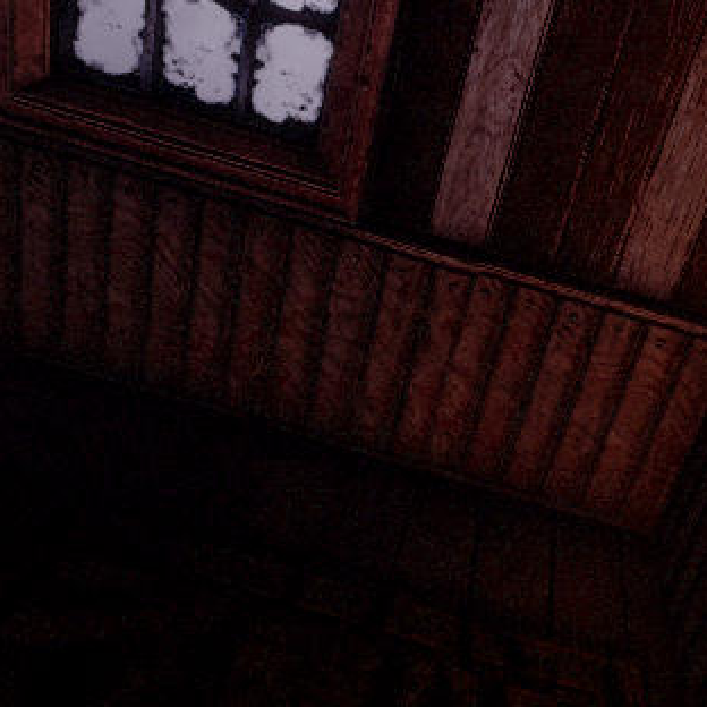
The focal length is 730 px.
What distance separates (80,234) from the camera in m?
2.61

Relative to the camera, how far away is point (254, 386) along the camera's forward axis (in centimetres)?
271

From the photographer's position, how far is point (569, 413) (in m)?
2.41

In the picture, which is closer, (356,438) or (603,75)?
(603,75)

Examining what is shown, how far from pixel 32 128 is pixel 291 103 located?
25.7 feet

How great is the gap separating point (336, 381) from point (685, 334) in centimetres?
119

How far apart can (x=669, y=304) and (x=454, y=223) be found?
738mm

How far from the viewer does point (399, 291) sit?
2376mm

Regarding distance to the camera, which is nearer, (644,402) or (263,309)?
(644,402)

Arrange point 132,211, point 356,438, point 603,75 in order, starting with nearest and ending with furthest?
point 603,75 < point 132,211 < point 356,438

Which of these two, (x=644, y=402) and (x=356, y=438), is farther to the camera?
(x=356, y=438)

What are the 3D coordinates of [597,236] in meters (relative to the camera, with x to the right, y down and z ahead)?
(0.76, -0.37, 2.14)

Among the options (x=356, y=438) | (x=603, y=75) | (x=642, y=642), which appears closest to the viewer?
(x=603, y=75)

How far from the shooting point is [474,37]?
198cm

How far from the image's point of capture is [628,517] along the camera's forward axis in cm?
254

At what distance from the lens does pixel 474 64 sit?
2.02 meters

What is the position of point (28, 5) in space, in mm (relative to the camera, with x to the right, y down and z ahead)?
(-935, -1037, 2259)

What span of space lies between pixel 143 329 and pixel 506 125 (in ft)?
4.78

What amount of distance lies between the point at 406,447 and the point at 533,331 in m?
0.66

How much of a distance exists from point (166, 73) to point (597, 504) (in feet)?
16.9

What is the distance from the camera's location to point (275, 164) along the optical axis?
2259mm

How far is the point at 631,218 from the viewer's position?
2088mm

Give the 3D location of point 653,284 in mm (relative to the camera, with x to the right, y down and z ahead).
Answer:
(953, -222, 2161)
